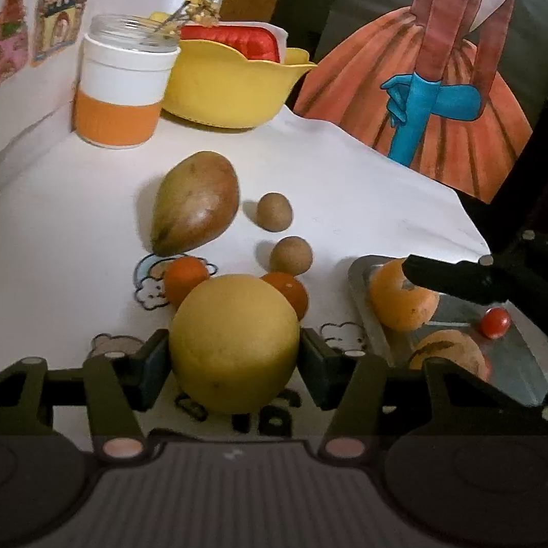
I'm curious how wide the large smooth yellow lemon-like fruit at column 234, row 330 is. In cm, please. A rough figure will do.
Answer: 5 centimetres.
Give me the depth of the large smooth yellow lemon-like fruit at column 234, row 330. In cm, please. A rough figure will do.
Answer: 13 centimetres.
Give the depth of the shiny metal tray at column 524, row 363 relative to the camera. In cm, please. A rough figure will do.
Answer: 23 centimetres.
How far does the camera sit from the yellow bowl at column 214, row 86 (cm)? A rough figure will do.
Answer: 35 centimetres.
